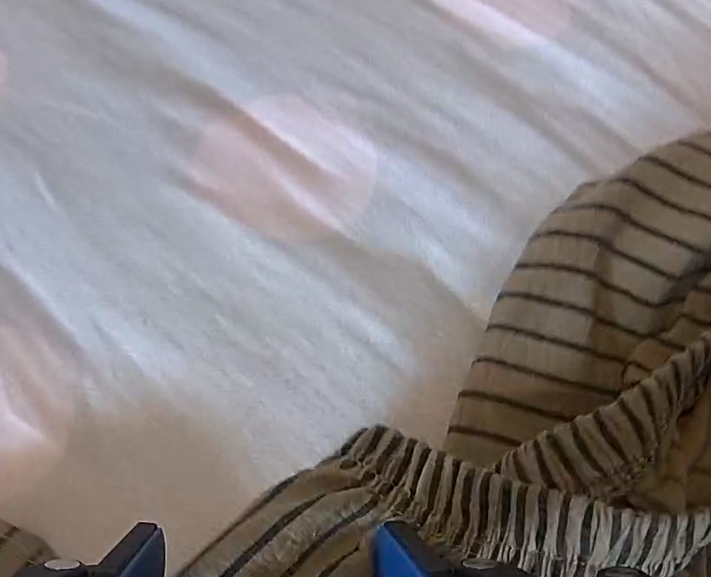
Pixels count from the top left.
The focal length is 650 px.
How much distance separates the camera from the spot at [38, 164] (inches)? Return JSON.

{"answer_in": 9.9}

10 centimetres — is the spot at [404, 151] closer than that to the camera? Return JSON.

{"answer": false}

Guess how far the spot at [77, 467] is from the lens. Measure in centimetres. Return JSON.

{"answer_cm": 20.2}

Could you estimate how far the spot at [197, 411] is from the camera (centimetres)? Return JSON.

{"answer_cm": 21.1}

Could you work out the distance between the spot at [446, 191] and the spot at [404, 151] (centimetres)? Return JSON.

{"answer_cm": 2.4}

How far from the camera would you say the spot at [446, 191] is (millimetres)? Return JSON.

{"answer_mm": 246}

